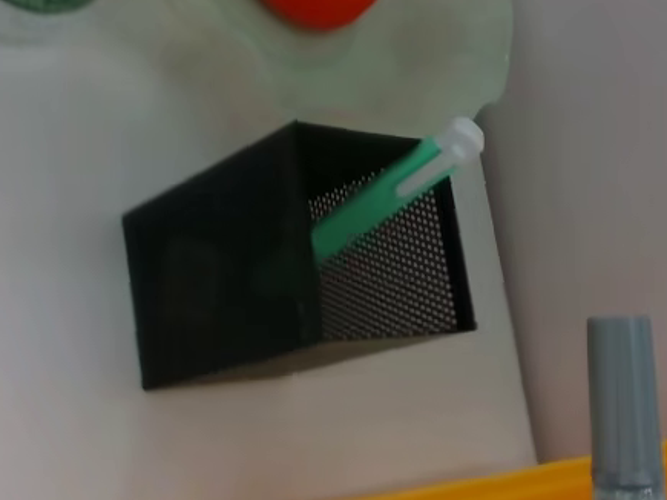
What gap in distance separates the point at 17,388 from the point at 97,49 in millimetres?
140

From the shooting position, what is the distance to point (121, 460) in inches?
13.65

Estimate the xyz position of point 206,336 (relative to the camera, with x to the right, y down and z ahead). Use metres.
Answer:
(-0.044, 0.030, 0.327)

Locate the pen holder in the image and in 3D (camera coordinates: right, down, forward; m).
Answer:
[220, 289], at (-0.038, 0.013, 0.320)

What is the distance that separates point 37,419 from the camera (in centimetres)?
33.1

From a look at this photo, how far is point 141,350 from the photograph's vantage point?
0.359 m

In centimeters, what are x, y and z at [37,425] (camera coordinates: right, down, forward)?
(-10.1, 6.1, 33.1)

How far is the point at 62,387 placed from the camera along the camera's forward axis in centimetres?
34.0

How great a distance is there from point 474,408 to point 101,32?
0.251 metres

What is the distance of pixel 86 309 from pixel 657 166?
27.6cm

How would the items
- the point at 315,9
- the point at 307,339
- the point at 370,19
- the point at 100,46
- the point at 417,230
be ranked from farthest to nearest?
the point at 370,19 > the point at 315,9 > the point at 100,46 > the point at 417,230 > the point at 307,339

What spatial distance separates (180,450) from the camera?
36.3 cm

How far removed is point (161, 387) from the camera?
0.351 metres

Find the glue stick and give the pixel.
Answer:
[624, 473]

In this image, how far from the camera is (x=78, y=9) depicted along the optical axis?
34.7 centimetres

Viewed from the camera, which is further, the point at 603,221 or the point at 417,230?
the point at 603,221

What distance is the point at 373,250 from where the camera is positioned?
35.9cm

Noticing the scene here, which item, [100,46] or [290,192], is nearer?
[290,192]

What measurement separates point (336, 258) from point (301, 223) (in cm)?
9.0
